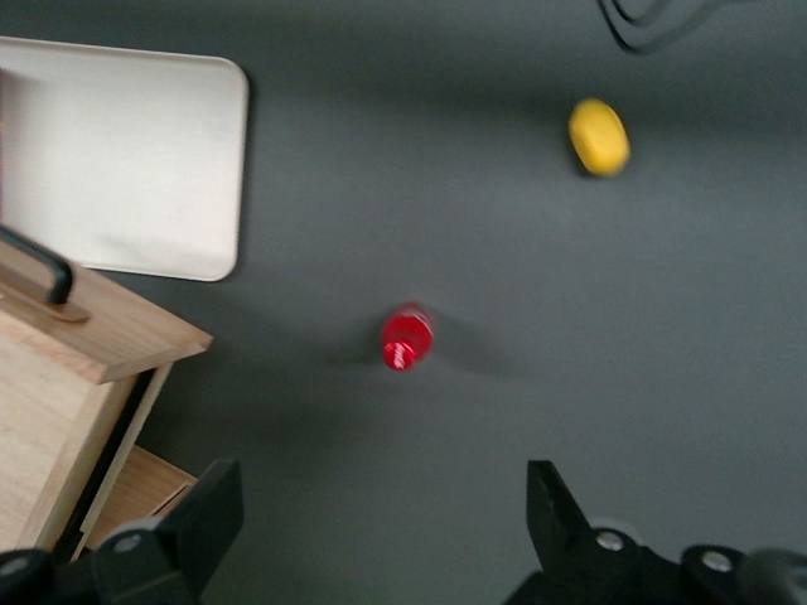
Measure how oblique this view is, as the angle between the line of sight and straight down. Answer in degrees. 8
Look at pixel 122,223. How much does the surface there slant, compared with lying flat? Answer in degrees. 1
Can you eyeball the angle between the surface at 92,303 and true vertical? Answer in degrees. 4
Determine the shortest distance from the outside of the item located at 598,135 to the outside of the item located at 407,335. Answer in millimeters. 240
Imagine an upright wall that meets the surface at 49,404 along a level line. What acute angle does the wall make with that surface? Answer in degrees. 85
